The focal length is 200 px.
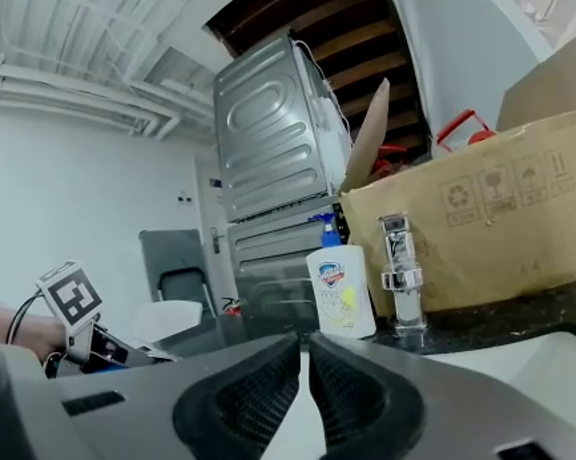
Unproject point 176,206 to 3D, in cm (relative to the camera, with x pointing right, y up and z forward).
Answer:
(-134.5, 28.1, 226.3)

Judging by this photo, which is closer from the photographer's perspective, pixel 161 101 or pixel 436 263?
pixel 436 263

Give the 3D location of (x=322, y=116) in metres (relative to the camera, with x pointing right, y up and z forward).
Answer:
(0.136, 0.467, 0.750)

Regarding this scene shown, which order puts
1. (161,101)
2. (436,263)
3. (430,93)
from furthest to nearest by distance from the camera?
(161,101) > (430,93) > (436,263)

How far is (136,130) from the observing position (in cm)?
184.9

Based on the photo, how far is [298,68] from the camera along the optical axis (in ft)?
2.35

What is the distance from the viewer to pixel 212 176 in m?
2.83

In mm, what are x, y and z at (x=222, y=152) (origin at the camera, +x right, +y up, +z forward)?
(-310, 366, 899)

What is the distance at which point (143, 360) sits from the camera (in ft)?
0.76

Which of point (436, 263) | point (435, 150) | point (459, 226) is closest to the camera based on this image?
point (459, 226)

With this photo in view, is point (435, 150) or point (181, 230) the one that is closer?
point (435, 150)

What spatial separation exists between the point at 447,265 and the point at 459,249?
0.106 ft

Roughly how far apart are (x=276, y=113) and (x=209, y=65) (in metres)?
1.42

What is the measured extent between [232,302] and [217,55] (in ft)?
6.57

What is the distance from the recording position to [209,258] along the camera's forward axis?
2503mm

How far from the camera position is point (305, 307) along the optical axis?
712 millimetres

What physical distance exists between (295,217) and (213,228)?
2211 mm

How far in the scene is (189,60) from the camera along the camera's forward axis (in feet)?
5.02

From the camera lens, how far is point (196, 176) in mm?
2584

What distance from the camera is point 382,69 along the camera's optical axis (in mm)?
1308

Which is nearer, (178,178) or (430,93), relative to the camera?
(430,93)

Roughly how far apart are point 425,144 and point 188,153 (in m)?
2.94

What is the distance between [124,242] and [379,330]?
7.403 feet
